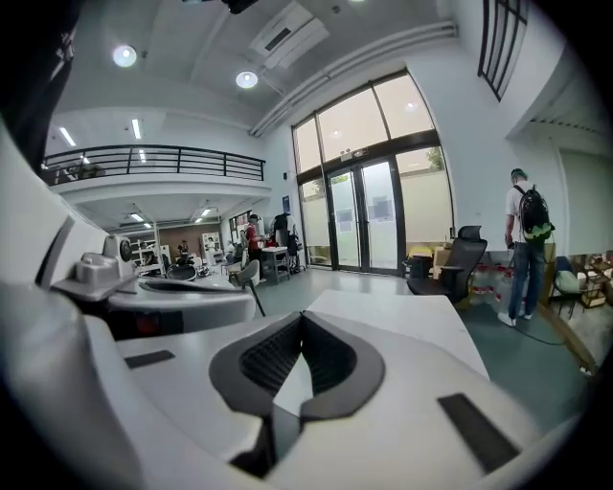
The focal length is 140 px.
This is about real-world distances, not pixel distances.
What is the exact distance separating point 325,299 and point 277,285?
246.4cm

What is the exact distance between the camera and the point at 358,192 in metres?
2.981

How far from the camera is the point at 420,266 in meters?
2.011

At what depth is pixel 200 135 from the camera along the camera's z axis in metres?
2.920

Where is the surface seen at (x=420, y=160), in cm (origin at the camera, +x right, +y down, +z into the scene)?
(217.0, -151.9, 204.6)

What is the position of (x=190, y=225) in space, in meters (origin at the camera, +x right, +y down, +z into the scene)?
(-5.763, -0.829, 6.177)

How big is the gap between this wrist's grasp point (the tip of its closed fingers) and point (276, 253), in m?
3.004

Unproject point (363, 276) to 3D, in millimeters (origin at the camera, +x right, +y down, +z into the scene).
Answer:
(1302, 758, 3010)

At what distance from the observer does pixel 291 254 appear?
3654 millimetres

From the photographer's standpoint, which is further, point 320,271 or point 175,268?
point 320,271

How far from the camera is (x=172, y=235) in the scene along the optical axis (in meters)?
5.543

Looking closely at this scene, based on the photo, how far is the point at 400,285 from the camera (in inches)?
89.01

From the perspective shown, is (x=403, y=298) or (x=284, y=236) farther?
(x=284, y=236)

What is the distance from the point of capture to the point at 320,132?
3.344m

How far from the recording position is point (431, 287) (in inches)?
46.91

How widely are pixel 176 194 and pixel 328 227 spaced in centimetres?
388.7

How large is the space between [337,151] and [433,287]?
3.367m

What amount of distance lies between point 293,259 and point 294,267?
209 mm

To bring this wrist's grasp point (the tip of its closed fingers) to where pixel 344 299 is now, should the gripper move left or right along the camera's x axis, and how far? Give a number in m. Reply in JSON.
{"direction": "right", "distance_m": 0.233}

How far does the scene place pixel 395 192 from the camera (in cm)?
247.0

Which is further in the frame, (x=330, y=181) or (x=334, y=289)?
(x=330, y=181)

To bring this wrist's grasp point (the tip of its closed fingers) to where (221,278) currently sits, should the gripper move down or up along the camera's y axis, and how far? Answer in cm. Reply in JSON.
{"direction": "down", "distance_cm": 35.1}

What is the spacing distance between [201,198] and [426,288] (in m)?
5.607

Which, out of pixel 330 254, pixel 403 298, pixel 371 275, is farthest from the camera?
pixel 330 254

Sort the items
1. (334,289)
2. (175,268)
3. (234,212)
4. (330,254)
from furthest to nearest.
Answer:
(234,212) → (330,254) → (334,289) → (175,268)

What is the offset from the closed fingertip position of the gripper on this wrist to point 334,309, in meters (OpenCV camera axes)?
(0.158, 0.286, 0.567)

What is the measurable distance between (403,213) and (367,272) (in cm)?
147.2
